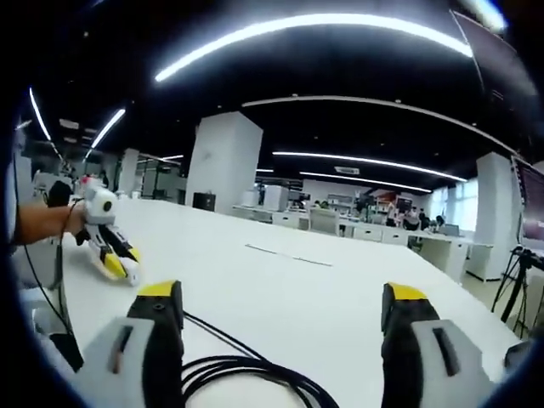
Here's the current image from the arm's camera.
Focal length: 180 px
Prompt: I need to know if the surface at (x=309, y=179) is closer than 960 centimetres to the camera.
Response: yep

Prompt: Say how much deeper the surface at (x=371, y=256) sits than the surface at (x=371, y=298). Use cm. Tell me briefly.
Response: It's 36 centimetres deeper.

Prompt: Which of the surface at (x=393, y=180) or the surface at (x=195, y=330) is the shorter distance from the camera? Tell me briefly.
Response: the surface at (x=195, y=330)

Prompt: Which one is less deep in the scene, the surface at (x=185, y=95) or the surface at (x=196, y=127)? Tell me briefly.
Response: The surface at (x=185, y=95) sits closer.

